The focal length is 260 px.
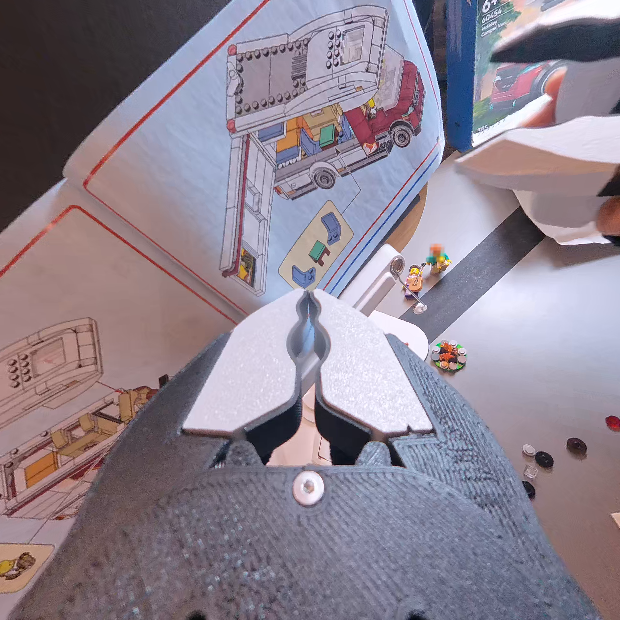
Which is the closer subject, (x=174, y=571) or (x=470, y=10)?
(x=174, y=571)

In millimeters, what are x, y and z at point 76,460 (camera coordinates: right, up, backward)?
(-103, -66, -114)

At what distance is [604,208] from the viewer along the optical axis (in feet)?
0.364

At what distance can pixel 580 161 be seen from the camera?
96 millimetres

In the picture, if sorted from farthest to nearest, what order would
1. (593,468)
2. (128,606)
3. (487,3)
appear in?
1. (487,3)
2. (593,468)
3. (128,606)

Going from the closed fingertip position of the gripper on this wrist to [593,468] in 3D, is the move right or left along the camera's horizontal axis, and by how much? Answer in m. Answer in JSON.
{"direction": "right", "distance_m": 0.212}

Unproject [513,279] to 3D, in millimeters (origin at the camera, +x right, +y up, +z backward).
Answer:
(222, 33, -283)

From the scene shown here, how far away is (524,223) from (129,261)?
1.293ft

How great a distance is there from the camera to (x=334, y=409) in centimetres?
6.9

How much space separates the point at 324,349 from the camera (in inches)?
3.70

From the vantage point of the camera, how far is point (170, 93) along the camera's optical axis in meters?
0.094

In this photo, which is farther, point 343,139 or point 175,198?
point 343,139

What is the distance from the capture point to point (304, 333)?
0.139 metres

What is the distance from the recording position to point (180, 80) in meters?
0.095

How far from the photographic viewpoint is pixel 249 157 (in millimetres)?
112

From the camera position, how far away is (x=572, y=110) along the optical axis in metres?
0.143

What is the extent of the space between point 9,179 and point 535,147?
191 millimetres

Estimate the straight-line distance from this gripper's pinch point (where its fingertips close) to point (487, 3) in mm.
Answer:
370

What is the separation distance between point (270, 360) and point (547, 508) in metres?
0.257

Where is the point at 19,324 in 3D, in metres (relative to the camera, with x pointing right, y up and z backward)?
(-0.105, -0.005, -0.094)

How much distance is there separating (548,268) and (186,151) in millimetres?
345

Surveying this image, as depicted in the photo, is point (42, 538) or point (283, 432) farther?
point (42, 538)

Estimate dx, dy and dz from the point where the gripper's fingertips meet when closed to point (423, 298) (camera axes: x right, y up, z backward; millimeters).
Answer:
(139, 5, -173)

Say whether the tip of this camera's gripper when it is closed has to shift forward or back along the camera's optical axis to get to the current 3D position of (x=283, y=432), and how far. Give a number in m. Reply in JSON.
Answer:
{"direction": "back", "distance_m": 0.072}

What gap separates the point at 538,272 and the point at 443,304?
0.317 feet

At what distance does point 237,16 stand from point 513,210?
0.356m

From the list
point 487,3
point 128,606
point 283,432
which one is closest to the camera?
point 128,606
